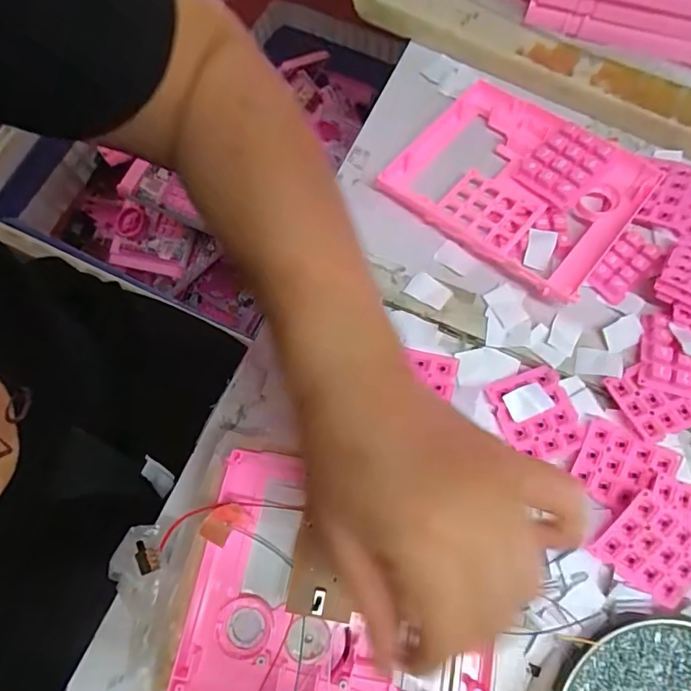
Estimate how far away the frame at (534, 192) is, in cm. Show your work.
Opposite edges: (428, 125), (610, 249)
True size ≈ 16.0 cm
Size in pixels = sqrt((610 - 428)^2 + (249 - 125)^2) = 220 px
Focal length ≈ 490 px
Distance from the camera = focal length * true size / size in pixels = 490 * 16.0 / 220 = 35.6 cm
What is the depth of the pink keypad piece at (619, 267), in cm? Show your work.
Opposite edges: (650, 240), (603, 300)
True size ≈ 5.4 cm
Size in pixels = sqrt((650 - 603)^2 + (300 - 240)^2) = 76 px
Distance from the camera = focal length * true size / size in pixels = 490 * 5.4 / 76 = 34.8 cm
